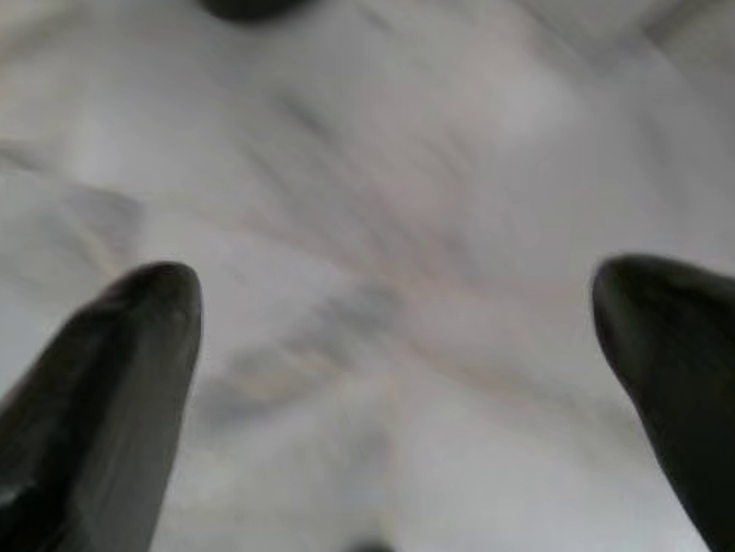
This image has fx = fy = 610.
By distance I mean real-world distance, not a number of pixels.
**How far apart, point to point, are the point at (380,347) and the point at (446,42)?**
17 inches

**How far apart, point to point, are the point at (635,143) and the point at (99,144)?**
29 inches

**How far apart, point to point, are the point at (75,266) and the point at (36,257)?**
2 inches

**Distance of the point at (75,266) from camera < 20 inches?**
No

**How far is the point at (36,257) from where the picture was taken?**
31 inches

**what depth is the point at (99,144) at**
32 inches

**The point at (380,347) or the point at (635,143), farther from camera?**
The point at (635,143)

